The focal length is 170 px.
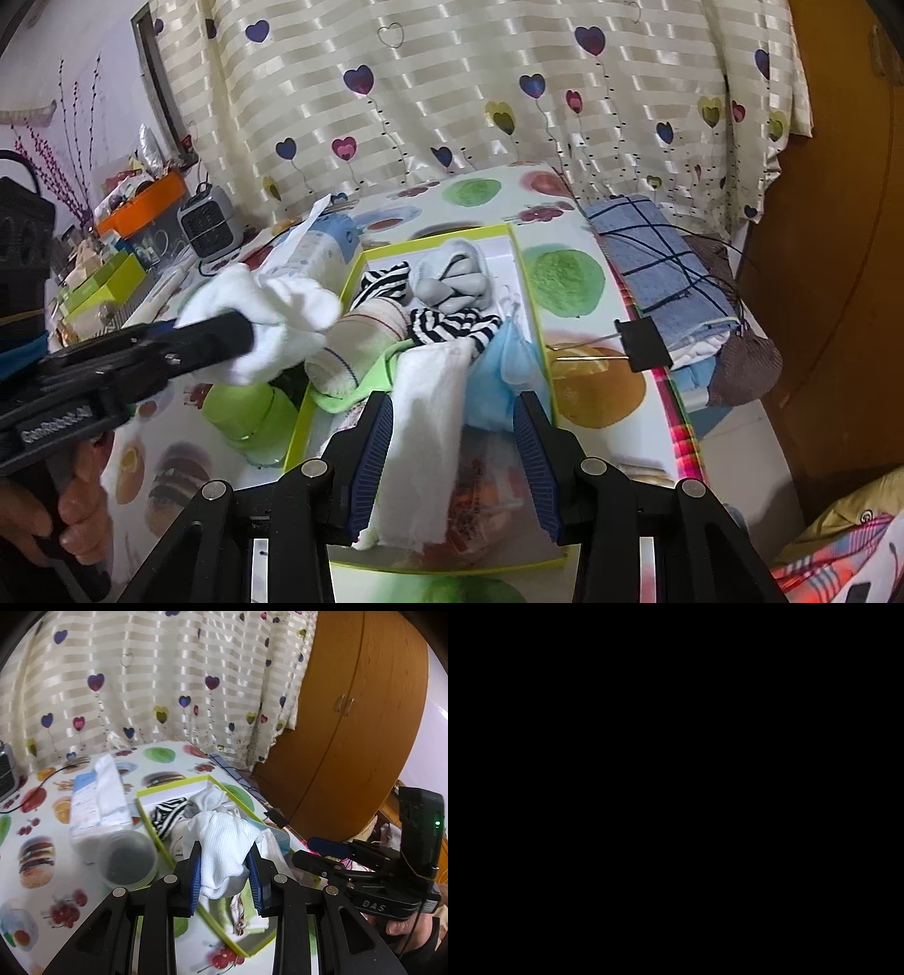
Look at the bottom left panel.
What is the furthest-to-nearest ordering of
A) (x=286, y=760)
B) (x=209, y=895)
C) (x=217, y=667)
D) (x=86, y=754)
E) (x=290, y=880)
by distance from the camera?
(x=286, y=760) > (x=217, y=667) > (x=86, y=754) > (x=209, y=895) > (x=290, y=880)

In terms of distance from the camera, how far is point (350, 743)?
24.83 inches

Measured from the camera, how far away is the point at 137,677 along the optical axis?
1.316 feet

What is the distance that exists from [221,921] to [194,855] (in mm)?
106

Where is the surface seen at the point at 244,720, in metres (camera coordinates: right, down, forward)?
(0.107, -0.416, 0.816)

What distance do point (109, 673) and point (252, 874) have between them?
633mm

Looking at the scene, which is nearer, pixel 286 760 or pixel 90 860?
pixel 90 860

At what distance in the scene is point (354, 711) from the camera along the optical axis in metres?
0.556

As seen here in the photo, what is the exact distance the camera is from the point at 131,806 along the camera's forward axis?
0.276 meters

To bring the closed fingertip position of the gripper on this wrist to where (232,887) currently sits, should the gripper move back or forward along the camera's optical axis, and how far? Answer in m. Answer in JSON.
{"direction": "back", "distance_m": 0.033}

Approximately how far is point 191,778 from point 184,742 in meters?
0.249

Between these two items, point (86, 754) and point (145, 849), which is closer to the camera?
point (145, 849)

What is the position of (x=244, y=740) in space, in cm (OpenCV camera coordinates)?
(11.4, -34.0, 91.2)

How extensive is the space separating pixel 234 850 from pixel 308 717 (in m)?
0.940

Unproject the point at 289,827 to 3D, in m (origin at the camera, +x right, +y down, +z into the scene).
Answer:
(0.133, 0.052, 0.327)

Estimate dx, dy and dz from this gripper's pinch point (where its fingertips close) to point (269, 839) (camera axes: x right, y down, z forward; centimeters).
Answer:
(5.9, 1.4, 8.2)

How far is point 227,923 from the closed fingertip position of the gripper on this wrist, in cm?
8.8

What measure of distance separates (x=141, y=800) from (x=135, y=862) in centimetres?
14.6

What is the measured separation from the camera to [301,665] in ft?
2.029

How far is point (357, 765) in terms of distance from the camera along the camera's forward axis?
2.086 ft

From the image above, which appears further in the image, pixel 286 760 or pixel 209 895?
pixel 286 760

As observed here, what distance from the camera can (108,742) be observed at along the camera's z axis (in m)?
0.499

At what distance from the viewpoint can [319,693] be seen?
0.665 m

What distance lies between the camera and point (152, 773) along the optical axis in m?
0.368

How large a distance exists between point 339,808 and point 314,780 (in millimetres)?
203

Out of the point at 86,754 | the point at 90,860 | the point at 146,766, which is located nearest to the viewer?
the point at 90,860

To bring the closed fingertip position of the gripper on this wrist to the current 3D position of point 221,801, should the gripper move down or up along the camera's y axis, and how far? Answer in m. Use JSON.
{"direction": "up", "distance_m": 0.034}
